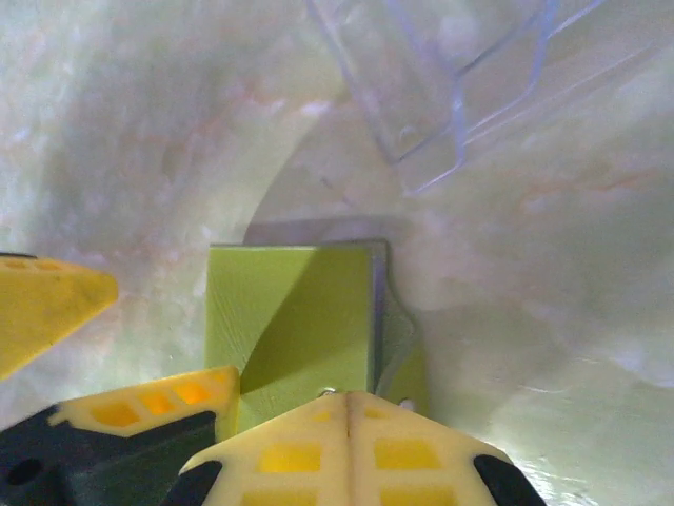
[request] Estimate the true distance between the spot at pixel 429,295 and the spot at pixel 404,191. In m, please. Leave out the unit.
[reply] 0.038
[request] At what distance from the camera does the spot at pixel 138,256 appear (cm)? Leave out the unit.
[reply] 21.0
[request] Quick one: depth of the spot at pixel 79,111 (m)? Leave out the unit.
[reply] 0.244
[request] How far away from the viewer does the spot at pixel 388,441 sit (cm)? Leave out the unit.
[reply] 7.1
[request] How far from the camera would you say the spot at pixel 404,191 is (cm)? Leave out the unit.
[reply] 14.8
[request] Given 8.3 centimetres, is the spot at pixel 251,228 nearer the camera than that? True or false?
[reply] False
